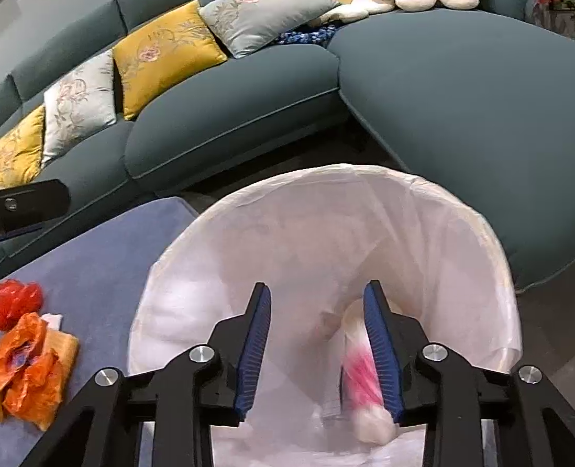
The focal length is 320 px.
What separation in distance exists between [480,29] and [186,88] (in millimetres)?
915

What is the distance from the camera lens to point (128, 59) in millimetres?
1026

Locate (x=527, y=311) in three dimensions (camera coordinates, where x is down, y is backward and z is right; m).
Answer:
(0.188, -0.569, 0.530)

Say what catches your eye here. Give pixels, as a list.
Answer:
- blurred pink-and-white paper cup (362, 379)

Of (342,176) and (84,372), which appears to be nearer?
(342,176)

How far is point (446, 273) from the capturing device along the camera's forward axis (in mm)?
233

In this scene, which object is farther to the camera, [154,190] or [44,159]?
[44,159]

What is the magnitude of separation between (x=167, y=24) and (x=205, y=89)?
0.447 m

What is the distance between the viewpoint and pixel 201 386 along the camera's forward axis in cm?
7.2

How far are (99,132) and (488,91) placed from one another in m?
1.213

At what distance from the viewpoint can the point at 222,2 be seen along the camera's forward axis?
98.6 cm

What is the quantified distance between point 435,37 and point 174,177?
2.748ft

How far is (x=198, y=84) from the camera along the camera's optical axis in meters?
0.929

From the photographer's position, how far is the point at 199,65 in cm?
99.4

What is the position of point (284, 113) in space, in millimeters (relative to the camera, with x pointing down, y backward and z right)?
(-333, -862, -13)

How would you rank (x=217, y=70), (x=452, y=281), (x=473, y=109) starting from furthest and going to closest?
(x=217, y=70)
(x=473, y=109)
(x=452, y=281)

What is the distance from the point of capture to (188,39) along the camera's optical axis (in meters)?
0.992

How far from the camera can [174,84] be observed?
101.0 cm
